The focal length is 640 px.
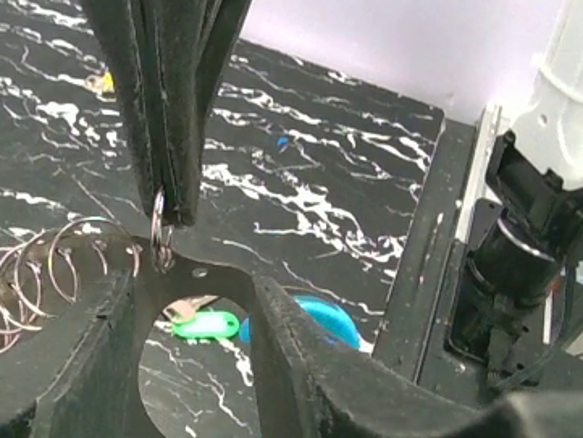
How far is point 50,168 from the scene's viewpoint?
1.752 ft

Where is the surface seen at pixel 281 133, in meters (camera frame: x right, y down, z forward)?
(-0.011, -0.088, 0.655)

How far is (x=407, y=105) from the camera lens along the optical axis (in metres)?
0.753

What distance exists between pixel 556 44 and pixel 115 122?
387 millimetres

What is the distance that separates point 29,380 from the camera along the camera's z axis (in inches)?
3.10

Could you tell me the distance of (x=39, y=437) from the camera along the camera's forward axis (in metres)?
0.059

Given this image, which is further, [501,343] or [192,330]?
[501,343]

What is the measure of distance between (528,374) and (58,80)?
50.7cm

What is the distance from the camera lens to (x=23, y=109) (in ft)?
1.923

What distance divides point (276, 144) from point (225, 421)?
0.311m

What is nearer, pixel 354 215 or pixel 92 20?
pixel 92 20

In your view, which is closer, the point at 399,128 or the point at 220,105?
the point at 220,105

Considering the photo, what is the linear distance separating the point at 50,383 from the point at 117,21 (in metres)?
0.082

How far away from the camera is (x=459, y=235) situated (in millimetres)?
609

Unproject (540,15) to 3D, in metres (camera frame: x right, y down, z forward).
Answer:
(0.260, -0.216, 0.707)

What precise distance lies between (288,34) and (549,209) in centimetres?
44.2

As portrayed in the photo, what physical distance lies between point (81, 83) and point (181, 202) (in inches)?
21.35

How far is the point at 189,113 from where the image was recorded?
0.143 meters

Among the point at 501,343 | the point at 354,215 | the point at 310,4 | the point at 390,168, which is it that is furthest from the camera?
the point at 310,4

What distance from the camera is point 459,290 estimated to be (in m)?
0.546

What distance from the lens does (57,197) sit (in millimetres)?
511

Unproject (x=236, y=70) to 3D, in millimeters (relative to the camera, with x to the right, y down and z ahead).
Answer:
(-64, -171, 727)

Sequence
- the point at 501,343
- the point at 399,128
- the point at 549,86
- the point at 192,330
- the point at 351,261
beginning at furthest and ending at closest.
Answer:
the point at 399,128
the point at 351,261
the point at 501,343
the point at 192,330
the point at 549,86
